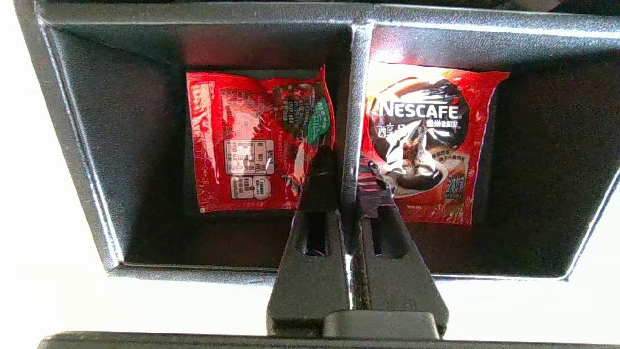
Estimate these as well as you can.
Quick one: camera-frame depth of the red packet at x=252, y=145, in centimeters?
Looks like 16.6 centimeters.
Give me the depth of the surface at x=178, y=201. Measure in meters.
0.170 meters from the camera.
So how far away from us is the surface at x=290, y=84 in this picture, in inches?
6.3 inches from the camera.
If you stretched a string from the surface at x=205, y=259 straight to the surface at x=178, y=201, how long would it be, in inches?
Estimated: 2.0 inches.
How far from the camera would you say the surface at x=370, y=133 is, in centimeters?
I'd say 16.6 centimeters.
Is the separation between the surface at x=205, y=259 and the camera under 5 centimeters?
no
